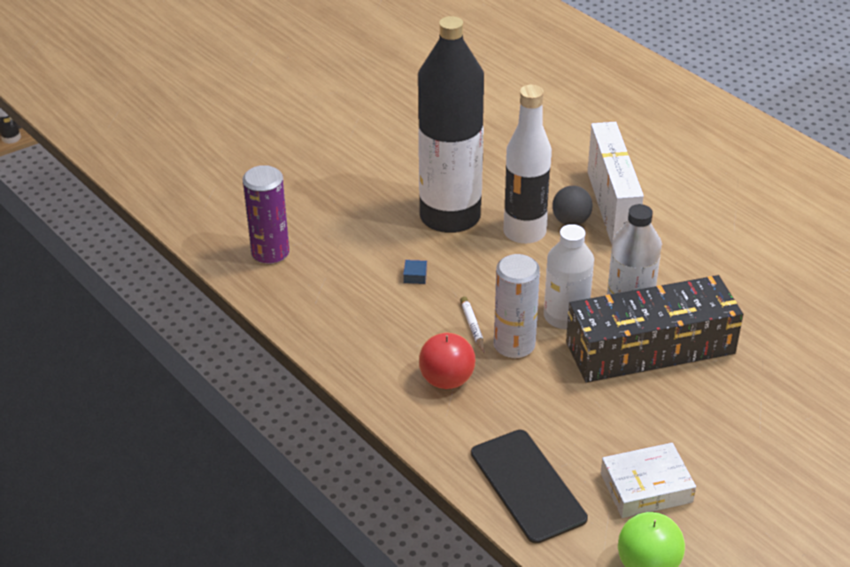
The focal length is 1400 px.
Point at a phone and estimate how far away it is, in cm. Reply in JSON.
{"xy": [529, 486], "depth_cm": 160.1}
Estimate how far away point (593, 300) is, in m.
1.743
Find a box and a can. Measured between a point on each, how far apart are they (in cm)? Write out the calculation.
Box: at (647, 480), depth ≈ 158.0 cm
Can: at (516, 306), depth ≈ 170.4 cm
Offset in the image plane ≈ 24.0 cm
Depth offset = 170.4 - 158.0 = 12.4 cm
Distance = sqrt(offset in the image plane^2 + depth offset^2) = sqrt(24.0^2 + 12.4^2) = 27.0 cm
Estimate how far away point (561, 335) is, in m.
1.800
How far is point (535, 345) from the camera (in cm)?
177.9
